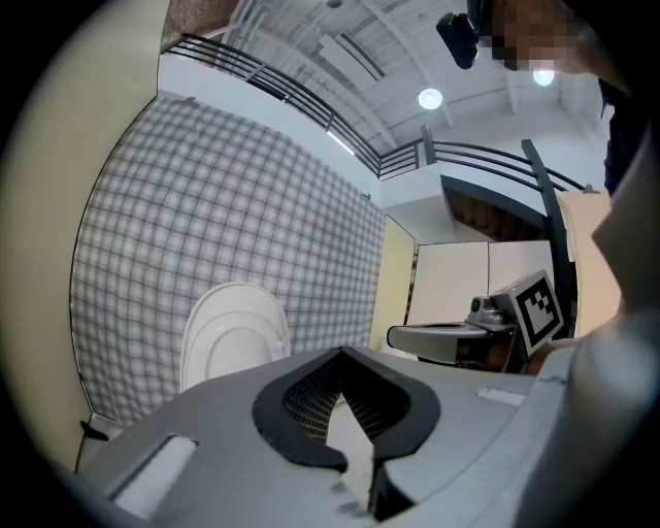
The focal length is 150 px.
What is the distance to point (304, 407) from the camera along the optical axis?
6.5 centimetres

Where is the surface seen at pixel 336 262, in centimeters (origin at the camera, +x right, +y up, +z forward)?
(2.9, 1.7, 98.8)

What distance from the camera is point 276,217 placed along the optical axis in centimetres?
71.8

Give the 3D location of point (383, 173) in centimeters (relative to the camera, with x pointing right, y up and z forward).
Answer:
(92.7, 167.1, 253.0)

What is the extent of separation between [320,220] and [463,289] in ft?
5.456

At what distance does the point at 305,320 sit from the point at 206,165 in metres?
0.923

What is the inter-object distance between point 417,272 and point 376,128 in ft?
9.821

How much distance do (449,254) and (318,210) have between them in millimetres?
1630

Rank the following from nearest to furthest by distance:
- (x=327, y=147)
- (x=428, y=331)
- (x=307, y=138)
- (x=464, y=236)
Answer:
(x=428, y=331) < (x=307, y=138) < (x=327, y=147) < (x=464, y=236)

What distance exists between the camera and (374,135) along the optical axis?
2.599 meters

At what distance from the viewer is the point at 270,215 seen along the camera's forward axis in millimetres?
699

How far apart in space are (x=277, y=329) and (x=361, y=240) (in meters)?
0.858

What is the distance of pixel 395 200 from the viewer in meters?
2.207

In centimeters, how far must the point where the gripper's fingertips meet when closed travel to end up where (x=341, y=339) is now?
106.3

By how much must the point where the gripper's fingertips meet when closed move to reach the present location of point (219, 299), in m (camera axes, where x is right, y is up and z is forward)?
(-0.350, -0.051, 0.296)

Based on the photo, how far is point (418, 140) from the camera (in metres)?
2.136

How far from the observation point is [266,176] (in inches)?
26.33

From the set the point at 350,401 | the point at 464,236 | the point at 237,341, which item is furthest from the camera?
the point at 464,236

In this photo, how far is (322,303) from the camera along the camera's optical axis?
36.49 inches

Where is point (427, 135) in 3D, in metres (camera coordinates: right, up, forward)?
(1.672, 2.283, 2.010)

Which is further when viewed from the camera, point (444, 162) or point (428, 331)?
point (444, 162)

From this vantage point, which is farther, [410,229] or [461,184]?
[410,229]

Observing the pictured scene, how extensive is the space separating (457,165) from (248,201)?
8.520ft

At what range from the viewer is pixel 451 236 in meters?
2.574

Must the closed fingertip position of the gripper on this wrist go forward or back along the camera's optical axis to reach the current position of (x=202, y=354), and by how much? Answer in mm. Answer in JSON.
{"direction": "forward", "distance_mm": 215}

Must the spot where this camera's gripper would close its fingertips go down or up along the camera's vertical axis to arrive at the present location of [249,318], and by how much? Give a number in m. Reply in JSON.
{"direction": "down", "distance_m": 0.114}

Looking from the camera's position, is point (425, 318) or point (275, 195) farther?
point (425, 318)
